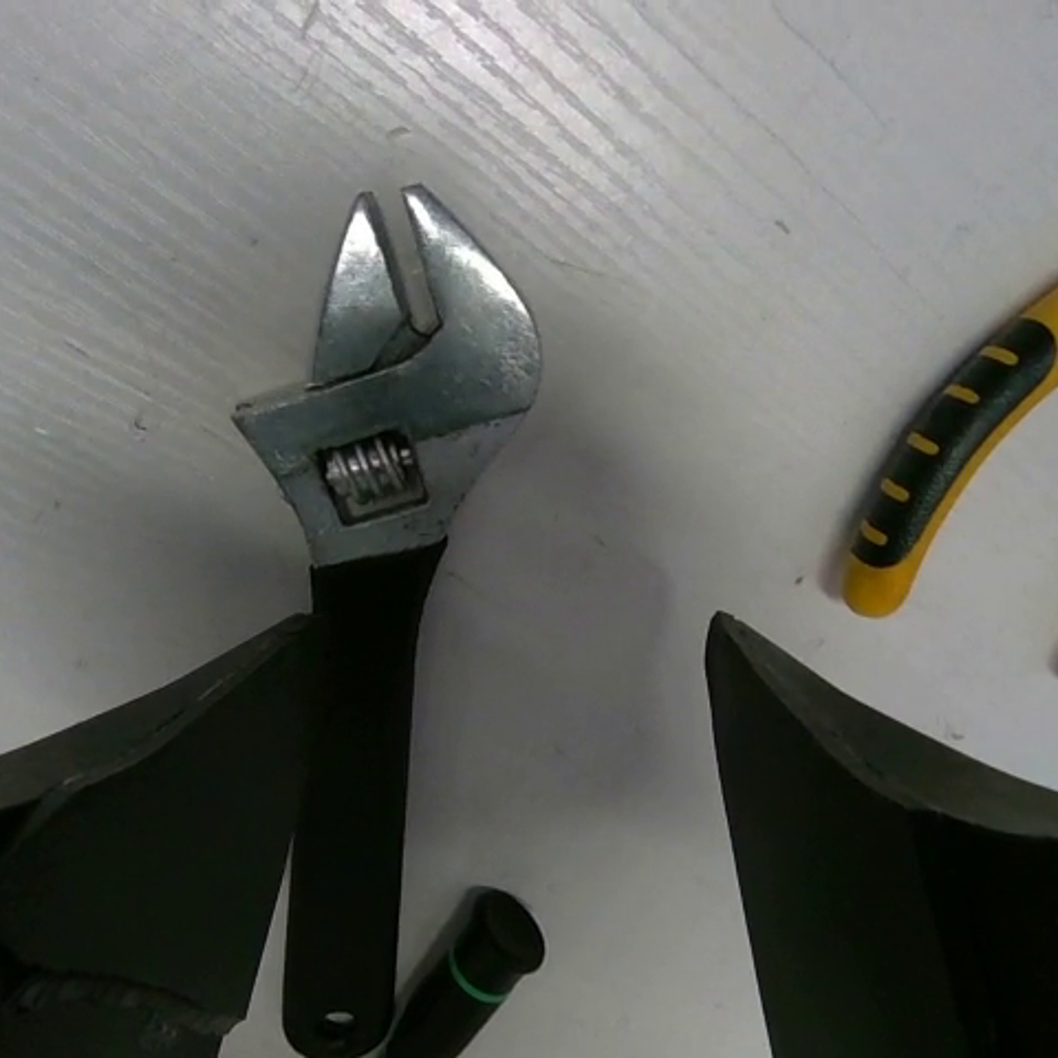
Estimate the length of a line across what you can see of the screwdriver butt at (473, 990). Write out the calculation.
Physical span ≈ 1.7 cm
Edge pixels: (433, 966), (499, 1007)
Span in pixels = √((499 − 433)² + (1007 − 966)²) = 78 px
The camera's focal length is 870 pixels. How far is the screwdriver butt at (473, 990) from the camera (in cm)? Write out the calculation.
Distance from the camera = focal length × physical span / span in pixels = 870 × 1.7 / 78 = 19.0 cm
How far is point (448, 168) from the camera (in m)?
0.14
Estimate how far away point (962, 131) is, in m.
0.14
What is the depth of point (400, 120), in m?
0.13
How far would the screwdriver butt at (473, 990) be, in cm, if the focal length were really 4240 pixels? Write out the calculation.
Distance from the camera = focal length × physical span / span in pixels = 4240 × 1.7 / 78 = 92.4 cm
